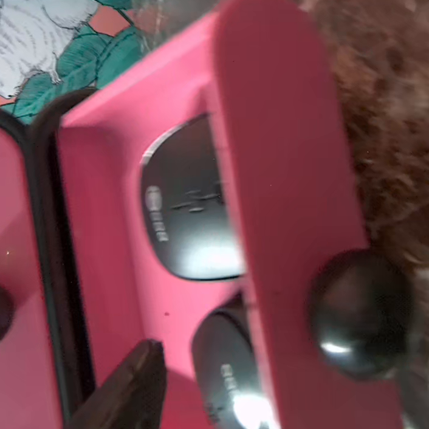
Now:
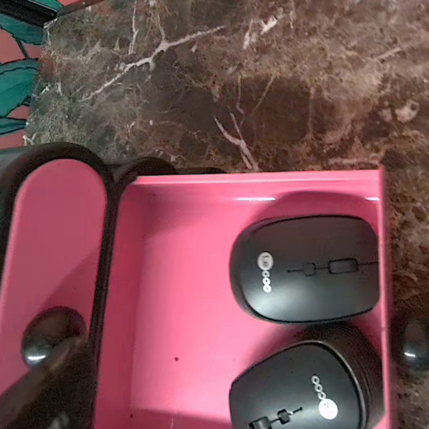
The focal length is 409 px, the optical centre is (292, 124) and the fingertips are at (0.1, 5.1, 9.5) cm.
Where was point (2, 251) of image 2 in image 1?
out of view
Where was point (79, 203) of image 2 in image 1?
out of view
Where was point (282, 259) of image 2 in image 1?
[170, 192]
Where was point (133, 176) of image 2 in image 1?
[56, 119]
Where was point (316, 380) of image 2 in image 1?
[228, 371]
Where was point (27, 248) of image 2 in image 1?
out of view
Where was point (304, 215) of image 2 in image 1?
[182, 124]
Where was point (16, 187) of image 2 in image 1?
out of view
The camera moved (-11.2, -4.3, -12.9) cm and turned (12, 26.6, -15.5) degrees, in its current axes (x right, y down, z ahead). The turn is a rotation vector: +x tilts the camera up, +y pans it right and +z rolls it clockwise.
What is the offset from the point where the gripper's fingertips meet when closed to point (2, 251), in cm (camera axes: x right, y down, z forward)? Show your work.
Match in image 1: out of view, so can't triangulate
Estimated depth ≈ 20.4 cm
Right of the camera ≈ -14.5 cm
Down from the camera ≈ 5.9 cm
From the fingertips = (right, down, depth) - fingertips = (-14.5, 5.9, 20.4) - (0.1, 5.1, 9.5) = (-14.6, 0.8, 10.9) cm
Would closing now pinch that exact spot? no
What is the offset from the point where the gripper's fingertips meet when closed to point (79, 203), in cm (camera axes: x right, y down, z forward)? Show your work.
Match in image 1: out of view, so can't triangulate
Estimated depth ≈ 23.8 cm
Right of the camera ≈ -12.4 cm
Down from the camera ≈ 4.3 cm
From the fingertips = (right, down, depth) - fingertips = (-12.4, 4.3, 23.8) - (0.1, 5.1, 9.5) = (-12.5, -0.8, 14.3) cm
Would closing now pinch that exact spot? no
